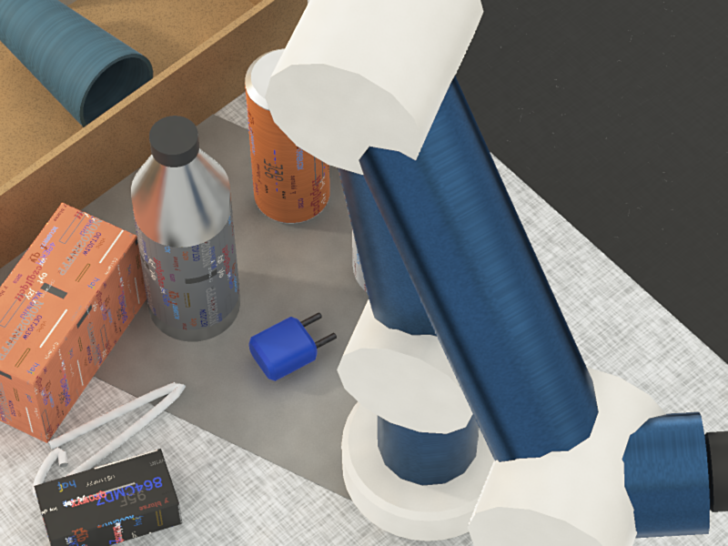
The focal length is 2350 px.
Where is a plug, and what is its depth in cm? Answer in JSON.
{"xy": [286, 347], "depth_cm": 155.1}
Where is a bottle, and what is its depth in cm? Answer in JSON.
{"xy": [186, 235], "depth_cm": 147.6}
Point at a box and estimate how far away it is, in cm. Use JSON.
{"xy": [64, 317], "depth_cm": 150.2}
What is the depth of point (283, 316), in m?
1.59
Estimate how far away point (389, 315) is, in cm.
132.9
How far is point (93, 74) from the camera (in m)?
1.61
